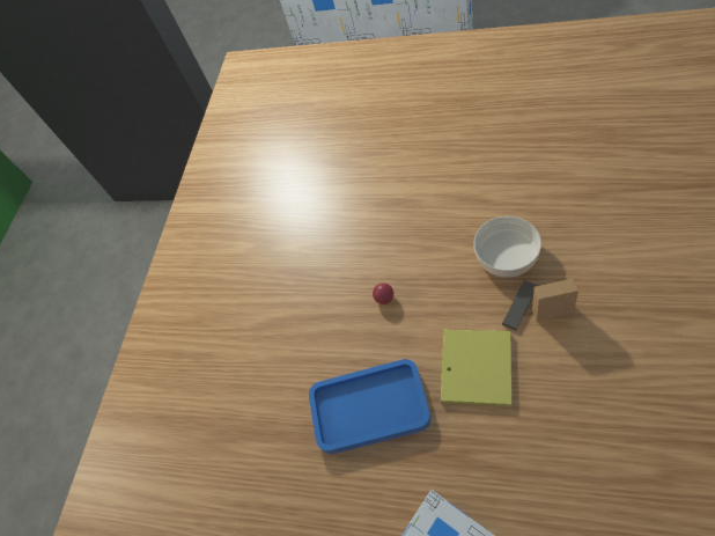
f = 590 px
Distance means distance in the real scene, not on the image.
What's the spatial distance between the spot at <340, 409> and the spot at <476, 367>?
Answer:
17.7 cm
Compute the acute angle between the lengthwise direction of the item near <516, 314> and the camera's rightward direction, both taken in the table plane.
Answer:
59°
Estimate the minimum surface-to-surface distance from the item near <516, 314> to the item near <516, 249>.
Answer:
0.9 cm
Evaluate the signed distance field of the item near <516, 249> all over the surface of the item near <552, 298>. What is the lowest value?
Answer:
4.5 cm
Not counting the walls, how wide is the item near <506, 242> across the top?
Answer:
8.5 cm
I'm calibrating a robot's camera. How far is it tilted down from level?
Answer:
57°
